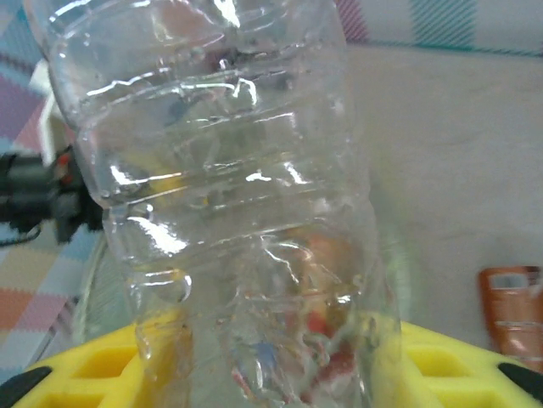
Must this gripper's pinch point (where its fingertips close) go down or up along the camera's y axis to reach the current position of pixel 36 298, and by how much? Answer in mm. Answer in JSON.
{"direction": "down", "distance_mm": 160}

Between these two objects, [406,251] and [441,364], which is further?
[406,251]

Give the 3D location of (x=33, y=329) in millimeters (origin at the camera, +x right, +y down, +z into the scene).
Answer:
(-504, 267, 711)

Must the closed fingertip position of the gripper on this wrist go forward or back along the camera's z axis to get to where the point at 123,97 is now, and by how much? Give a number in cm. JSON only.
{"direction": "forward", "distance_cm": 2.3}

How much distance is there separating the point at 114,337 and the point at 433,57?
597 mm

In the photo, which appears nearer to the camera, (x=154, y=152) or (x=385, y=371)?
(x=385, y=371)

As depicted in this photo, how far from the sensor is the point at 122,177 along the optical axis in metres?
0.113

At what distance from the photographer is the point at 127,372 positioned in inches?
2.47

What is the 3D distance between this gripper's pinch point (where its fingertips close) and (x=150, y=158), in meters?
0.070

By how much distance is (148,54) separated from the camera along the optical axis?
12.0 centimetres

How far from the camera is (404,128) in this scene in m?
0.504

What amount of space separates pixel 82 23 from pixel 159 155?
0.186 feet

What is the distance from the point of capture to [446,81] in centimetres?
49.7

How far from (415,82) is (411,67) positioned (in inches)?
1.30

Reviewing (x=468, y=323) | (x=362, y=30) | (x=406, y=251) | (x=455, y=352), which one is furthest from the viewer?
(x=362, y=30)

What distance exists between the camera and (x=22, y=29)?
51.9 centimetres

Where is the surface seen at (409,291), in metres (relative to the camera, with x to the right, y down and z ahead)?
(0.181, 0.110, 0.422)

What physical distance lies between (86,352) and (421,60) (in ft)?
1.973

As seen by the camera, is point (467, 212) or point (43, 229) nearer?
point (467, 212)

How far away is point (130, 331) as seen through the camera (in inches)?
3.09

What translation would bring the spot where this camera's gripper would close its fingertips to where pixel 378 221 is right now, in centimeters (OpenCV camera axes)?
(15.6, -1.2, 38.0)

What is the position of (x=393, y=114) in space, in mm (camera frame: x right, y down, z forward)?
(197, -142, 521)

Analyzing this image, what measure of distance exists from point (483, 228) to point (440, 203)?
0.058m

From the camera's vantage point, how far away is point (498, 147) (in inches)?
16.99

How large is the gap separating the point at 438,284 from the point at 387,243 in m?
0.080

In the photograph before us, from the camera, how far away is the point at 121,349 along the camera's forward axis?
0.071m

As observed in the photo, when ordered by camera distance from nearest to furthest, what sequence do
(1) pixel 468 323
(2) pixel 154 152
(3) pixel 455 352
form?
(3) pixel 455 352 < (2) pixel 154 152 < (1) pixel 468 323
